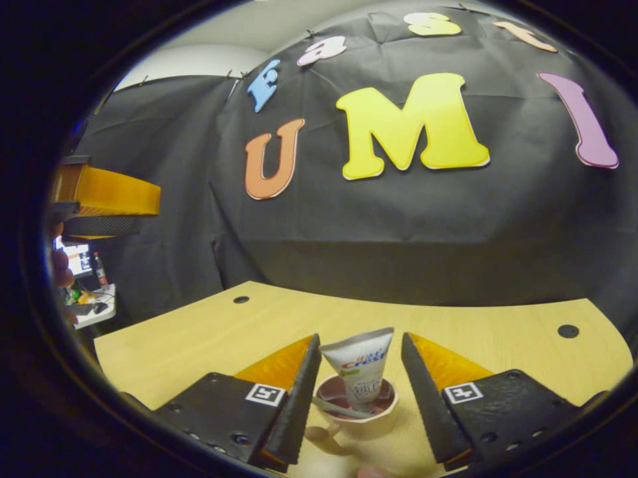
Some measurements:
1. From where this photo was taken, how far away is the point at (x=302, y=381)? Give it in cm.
8 cm
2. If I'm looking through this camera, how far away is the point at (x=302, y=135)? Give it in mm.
596 mm
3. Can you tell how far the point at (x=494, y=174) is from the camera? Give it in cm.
30 cm
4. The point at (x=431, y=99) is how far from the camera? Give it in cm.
35 cm
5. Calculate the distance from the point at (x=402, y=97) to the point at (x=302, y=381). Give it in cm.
61 cm
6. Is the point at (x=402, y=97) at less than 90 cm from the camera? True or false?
true
